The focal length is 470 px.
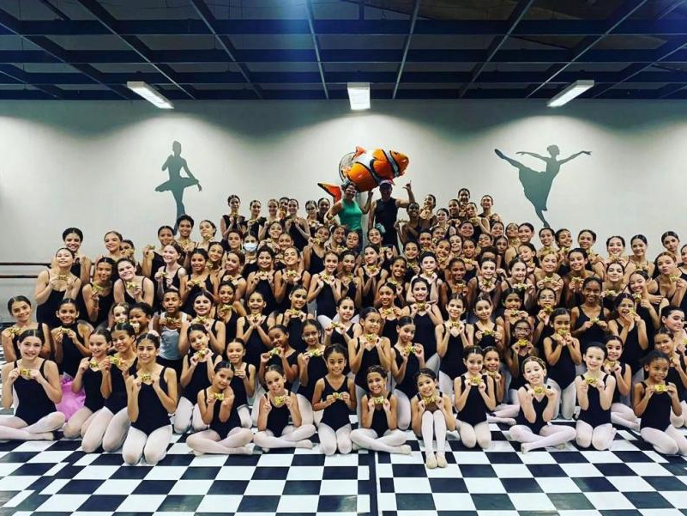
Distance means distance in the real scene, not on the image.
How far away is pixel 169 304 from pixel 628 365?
4744mm

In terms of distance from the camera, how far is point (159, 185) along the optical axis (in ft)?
31.3

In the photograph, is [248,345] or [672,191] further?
[672,191]

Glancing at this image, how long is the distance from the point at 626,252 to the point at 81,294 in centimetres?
999

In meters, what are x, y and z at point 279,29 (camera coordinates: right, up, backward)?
(-0.82, 2.91, -6.03)

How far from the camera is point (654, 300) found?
528cm

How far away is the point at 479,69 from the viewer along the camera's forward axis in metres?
7.49

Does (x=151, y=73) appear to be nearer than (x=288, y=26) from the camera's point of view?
No

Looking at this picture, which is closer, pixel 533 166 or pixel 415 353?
pixel 415 353

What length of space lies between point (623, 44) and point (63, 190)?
1056 cm

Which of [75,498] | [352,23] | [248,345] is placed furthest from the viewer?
[352,23]

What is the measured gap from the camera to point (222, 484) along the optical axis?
3.66m

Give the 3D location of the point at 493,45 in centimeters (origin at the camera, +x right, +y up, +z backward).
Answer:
(210, 297, -650)

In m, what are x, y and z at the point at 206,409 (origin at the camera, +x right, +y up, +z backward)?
(-1.20, -1.33, -4.16)

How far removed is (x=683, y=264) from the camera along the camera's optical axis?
18.4 ft

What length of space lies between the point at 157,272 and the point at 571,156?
7.89 meters

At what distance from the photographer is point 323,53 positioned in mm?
6904

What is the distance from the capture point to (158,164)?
9512mm

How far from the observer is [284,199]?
7.95 metres

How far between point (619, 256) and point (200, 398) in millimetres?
5239

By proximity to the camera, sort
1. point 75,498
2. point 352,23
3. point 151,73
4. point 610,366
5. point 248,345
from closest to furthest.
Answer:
point 75,498 < point 610,366 < point 248,345 < point 352,23 < point 151,73

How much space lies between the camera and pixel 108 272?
5.54 meters

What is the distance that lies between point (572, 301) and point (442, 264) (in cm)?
163
